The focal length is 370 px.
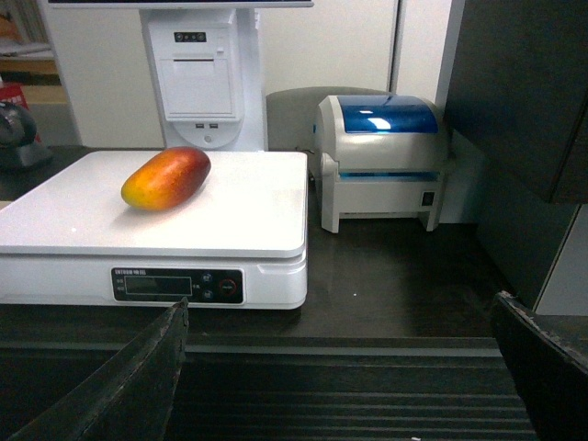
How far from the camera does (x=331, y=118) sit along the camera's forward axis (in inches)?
19.89

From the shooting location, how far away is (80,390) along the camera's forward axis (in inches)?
2.69

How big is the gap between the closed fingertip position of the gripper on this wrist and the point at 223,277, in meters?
0.27

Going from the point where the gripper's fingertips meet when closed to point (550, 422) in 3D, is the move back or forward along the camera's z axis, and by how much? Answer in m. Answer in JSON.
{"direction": "back", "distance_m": 0.023}

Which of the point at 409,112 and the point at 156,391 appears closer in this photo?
the point at 156,391

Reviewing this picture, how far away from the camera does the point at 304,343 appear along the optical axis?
0.38 metres

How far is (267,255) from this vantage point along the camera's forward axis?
0.35 m

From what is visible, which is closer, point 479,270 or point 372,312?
point 372,312

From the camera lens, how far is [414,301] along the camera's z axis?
0.42 m

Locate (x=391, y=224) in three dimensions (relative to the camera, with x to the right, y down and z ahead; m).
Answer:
(0.142, -0.006, 0.570)

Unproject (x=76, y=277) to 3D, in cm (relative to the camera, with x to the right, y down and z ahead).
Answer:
(-22.3, 4.8, 36.7)

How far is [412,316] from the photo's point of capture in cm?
40.1

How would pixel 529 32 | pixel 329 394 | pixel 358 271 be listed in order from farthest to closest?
pixel 358 271
pixel 329 394
pixel 529 32

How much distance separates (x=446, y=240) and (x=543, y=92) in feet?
0.92

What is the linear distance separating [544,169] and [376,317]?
212 millimetres

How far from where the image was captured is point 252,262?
0.36 metres

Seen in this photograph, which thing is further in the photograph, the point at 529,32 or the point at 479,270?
the point at 479,270

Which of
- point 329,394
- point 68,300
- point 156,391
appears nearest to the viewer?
point 156,391

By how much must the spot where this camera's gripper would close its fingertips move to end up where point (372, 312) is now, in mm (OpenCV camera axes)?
(71, 70, 305)

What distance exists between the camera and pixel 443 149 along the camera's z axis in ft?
1.59

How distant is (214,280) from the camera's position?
0.36 m

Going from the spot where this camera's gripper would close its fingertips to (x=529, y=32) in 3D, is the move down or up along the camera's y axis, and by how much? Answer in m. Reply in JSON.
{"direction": "up", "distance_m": 0.184}

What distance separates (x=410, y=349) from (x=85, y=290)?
1.109ft

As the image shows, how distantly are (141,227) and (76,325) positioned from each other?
0.401 feet

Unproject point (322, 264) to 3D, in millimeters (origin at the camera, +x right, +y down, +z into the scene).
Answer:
(30, 46, 485)

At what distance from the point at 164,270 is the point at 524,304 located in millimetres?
393

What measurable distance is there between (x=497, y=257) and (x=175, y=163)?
0.41 metres
